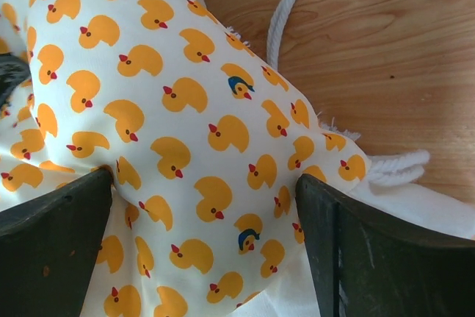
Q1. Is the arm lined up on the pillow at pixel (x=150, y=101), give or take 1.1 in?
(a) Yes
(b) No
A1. b

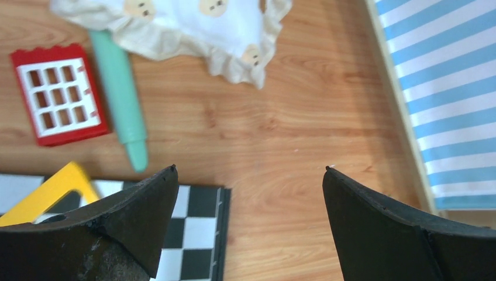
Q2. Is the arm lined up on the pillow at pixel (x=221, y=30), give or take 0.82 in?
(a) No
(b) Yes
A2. a

